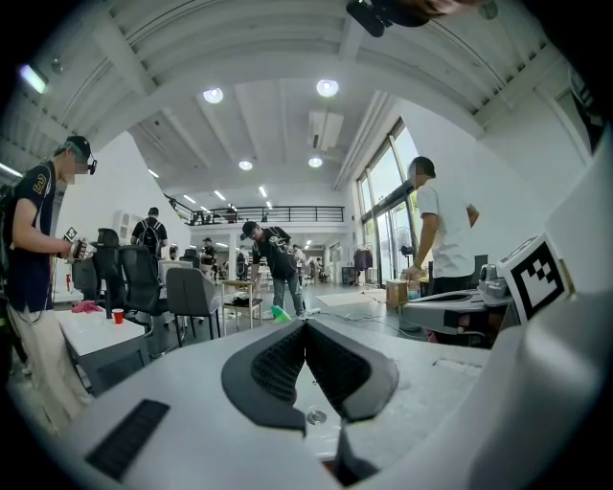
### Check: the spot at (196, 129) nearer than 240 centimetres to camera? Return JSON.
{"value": false}

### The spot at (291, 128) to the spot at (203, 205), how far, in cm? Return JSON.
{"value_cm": 557}

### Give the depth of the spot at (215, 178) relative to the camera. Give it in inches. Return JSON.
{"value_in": 233}

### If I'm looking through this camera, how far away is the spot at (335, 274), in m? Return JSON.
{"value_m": 6.11}

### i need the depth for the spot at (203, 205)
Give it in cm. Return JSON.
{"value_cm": 636}

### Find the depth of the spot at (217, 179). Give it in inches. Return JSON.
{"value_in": 234}

